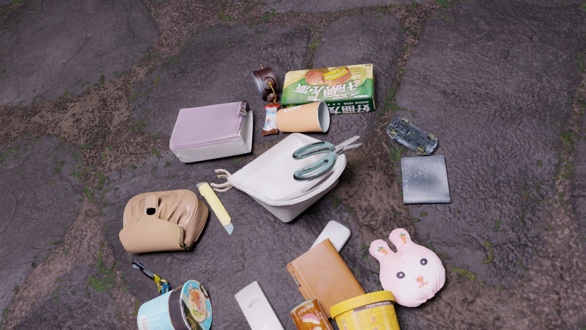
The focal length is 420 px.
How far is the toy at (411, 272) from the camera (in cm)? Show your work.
Edge pixels: (391, 231), (428, 299)
Actual size parallel to the image plane ≈ 15.1 cm
Size in pixels = √((428 − 391)² + (299 − 231)²) = 77 px
Depth = focal length × actual size ÷ size in pixels = 420 × 15.1 ÷ 77 = 82.4 cm
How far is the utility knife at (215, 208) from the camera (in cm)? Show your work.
Edge pixels: (199, 182), (232, 231)
Actual size parallel to the image plane ≈ 14.4 cm
Size in pixels = √((232 − 199)² + (231 − 182)²) = 59 px
Depth = focal length × actual size ÷ size in pixels = 420 × 14.4 ÷ 59 = 102.5 cm
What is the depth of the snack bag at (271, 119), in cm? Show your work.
Edge pixels: (271, 102), (270, 134)
Actual size parallel to the image plane ≈ 8.5 cm
Size in pixels = √((271 − 270)² + (134 − 102)²) = 32 px
Depth = focal length × actual size ÷ size in pixels = 420 × 8.5 ÷ 32 = 111.6 cm
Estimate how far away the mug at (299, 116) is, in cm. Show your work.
Edge pixels: (275, 117), (330, 117)
Actual size parallel to the image plane ≈ 13.8 cm
Size in pixels = 330 − 275 = 55 px
Depth = focal length × actual size ÷ size in pixels = 420 × 13.8 ÷ 55 = 105.4 cm
